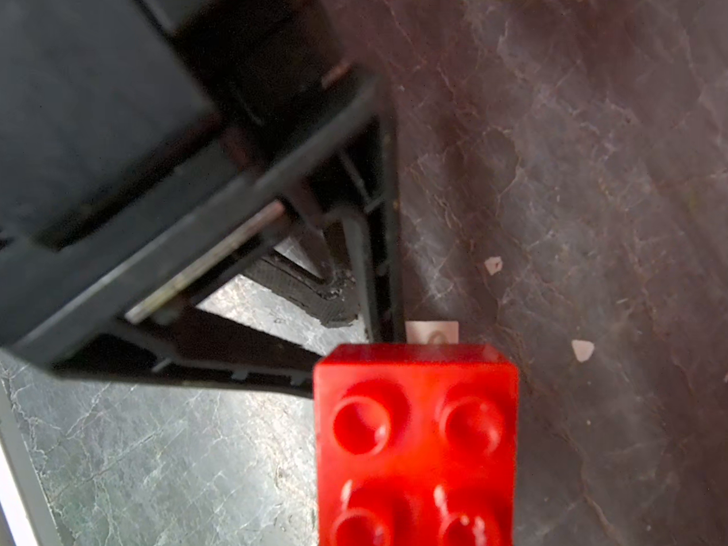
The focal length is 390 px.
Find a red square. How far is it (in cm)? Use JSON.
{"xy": [413, 404], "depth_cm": 6.1}
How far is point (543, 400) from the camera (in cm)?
15.9
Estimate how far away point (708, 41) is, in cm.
15.6
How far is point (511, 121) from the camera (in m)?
0.158
